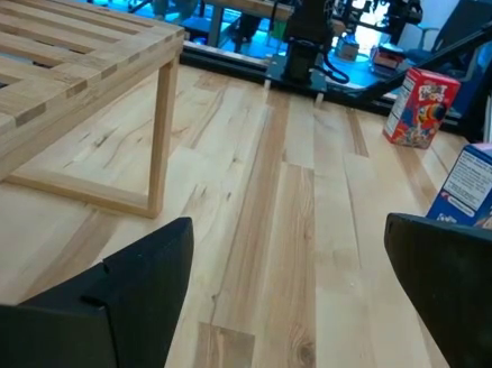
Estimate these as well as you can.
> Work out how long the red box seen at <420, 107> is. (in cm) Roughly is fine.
13 cm
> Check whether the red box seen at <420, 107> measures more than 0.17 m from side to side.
No
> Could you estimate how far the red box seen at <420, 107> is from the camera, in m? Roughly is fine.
0.61 m
